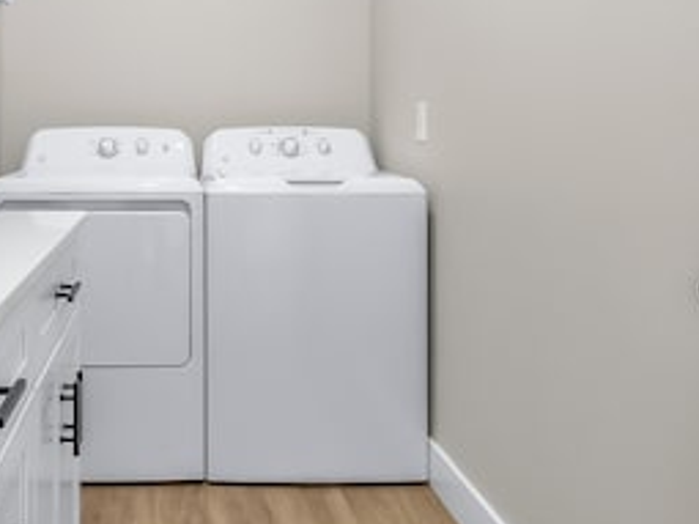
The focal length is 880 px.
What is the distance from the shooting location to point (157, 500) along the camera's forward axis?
2.43 meters

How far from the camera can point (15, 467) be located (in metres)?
1.06

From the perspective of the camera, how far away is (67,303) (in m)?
1.49

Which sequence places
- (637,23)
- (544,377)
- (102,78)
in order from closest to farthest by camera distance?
(637,23), (544,377), (102,78)

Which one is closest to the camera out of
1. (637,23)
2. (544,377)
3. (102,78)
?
(637,23)

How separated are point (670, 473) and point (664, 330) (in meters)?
0.21

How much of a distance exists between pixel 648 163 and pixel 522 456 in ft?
2.62

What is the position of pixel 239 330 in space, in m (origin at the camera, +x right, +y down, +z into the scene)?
(-0.32, 0.19, 2.53)

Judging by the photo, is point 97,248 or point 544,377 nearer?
point 544,377

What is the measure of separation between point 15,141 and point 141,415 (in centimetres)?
112

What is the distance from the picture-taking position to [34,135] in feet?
9.25

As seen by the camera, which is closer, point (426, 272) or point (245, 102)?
point (426, 272)

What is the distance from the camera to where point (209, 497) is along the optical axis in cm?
248

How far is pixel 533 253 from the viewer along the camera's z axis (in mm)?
1936

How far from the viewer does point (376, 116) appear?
3093 millimetres

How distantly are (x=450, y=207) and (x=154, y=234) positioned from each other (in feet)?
2.65

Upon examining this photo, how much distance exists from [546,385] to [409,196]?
2.61 feet

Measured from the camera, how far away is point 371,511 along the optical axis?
2474 mm

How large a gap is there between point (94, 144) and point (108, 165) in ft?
0.31

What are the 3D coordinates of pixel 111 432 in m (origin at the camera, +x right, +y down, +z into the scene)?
(-0.68, 0.48, 2.50)

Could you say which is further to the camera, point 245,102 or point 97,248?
point 245,102

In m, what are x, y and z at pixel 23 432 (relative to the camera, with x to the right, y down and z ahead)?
(-0.42, 0.22, 1.11)

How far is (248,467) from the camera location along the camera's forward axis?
2.57 metres
